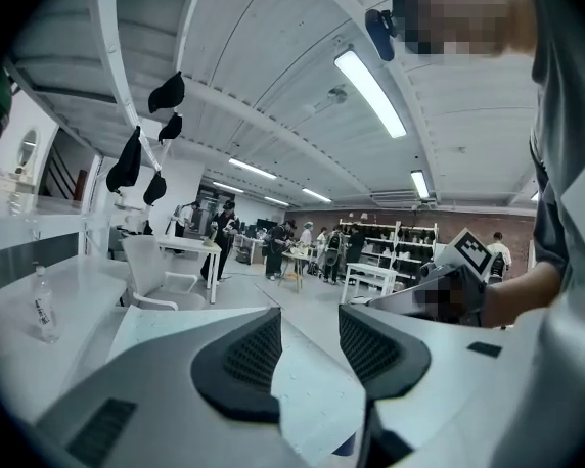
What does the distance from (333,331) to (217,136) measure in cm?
423.6

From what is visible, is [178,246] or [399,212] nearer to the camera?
[178,246]

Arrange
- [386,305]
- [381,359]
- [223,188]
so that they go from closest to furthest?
[381,359] → [386,305] → [223,188]

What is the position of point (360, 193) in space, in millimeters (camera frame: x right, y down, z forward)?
(2056, -1232, 4292)

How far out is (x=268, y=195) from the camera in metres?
5.110

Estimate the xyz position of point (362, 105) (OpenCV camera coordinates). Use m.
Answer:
(0.872, -1.673, 1.499)

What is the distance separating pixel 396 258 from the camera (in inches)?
137.77

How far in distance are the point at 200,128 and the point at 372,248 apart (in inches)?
207.35

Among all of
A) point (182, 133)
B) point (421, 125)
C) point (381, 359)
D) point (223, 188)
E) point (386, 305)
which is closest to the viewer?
point (381, 359)

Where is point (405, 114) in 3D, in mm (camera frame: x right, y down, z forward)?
(1430, -1555, 1356)

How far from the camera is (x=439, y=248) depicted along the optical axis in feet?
8.898

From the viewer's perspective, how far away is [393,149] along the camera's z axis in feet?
7.011

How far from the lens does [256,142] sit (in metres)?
2.999

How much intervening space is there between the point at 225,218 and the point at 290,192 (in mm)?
3117

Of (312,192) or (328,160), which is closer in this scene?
(328,160)

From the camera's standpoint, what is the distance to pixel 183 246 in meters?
1.652

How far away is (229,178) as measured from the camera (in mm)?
5004

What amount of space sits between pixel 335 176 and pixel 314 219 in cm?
200.1

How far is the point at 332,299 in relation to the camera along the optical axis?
9.540 ft

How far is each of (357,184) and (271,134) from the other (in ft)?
8.356

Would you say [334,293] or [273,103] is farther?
[334,293]

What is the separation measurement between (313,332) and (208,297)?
5.037ft

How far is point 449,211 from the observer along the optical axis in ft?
9.234
